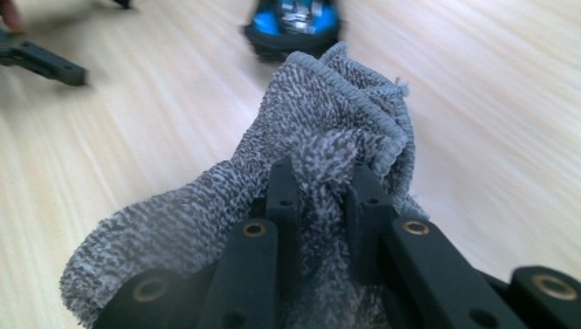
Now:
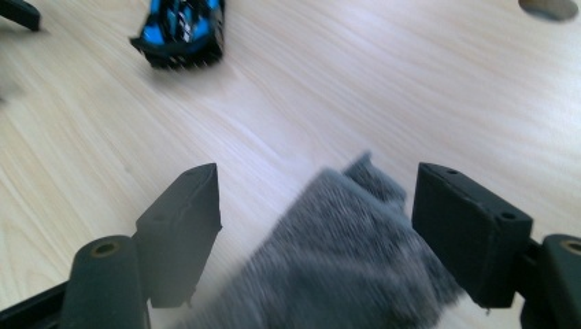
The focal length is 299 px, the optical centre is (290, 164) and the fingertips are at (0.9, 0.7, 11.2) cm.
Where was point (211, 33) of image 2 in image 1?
[334, 26]
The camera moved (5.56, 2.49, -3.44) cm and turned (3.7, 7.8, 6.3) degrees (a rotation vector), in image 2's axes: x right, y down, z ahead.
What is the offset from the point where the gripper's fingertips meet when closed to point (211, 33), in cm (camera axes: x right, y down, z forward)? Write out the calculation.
Same point in image 1: (334, 26)
Lens distortion: small
Without the rotation = (334, 26) rotated by (-3.7, -7.8, -6.3) degrees = (279, 48)
Disparity in x = 279 − 211 = 68 px
Pixels from centre = 279 − 290 = -11 px
Depth = (focal length × move right − pixels from centre × move ahead) / disparity = (299 × 5.56 − (-11) × (-3.44)) / 68 = (1662.44 − 37.84) / 68 = 1624.6 / 68 = 23.9 cm
Right of the camera = (x − centre x) × depth / focal length = (211 − 290) × 23.9 / 299 = -6.3 cm
Down from the camera = (y − centre y) × depth / focal length = (33 − 164) × 23.9 / 299 = -10.5 cm
From the fingertips = (right, down, depth) − fingertips = (-6.3, -10.5, 23.9) − (0.9, 0.7, 11.2) = (-7.2, -11.2, 12.7) cm
Between the fingers? no
